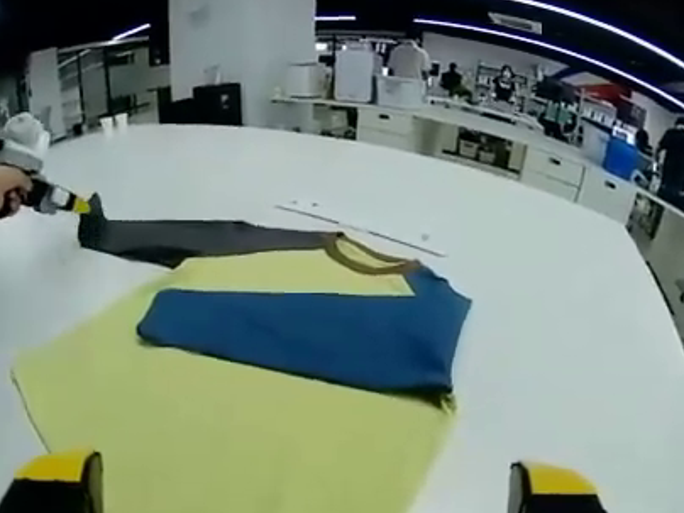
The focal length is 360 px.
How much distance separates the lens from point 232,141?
1.08m

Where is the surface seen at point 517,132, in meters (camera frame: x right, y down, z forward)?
(1.338, -0.956, 2.365)

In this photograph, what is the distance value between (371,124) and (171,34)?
6.857ft

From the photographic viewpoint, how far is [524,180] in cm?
206.1

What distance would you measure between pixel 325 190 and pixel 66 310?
50.8cm

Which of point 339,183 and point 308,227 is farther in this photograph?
point 339,183

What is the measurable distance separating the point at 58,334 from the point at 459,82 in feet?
19.95

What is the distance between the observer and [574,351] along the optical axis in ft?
1.14

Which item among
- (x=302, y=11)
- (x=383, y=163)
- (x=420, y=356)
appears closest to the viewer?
(x=420, y=356)

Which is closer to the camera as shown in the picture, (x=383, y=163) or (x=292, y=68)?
(x=383, y=163)

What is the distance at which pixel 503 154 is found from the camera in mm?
4251

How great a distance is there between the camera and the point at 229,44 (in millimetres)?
2453

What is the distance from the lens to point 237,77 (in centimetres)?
254.9

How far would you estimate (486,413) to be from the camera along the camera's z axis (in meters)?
0.27

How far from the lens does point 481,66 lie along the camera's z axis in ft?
16.66

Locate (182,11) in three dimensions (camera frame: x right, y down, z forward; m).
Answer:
(-1.329, -2.278, 2.416)

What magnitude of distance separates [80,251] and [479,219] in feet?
2.30

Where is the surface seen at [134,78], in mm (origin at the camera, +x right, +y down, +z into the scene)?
(-3509, -3293, 4967)

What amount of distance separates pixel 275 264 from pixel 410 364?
0.711 ft

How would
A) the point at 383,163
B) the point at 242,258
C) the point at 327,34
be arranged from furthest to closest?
the point at 327,34
the point at 383,163
the point at 242,258

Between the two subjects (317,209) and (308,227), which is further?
(317,209)

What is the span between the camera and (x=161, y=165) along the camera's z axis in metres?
0.84

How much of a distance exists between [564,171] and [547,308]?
1970 mm
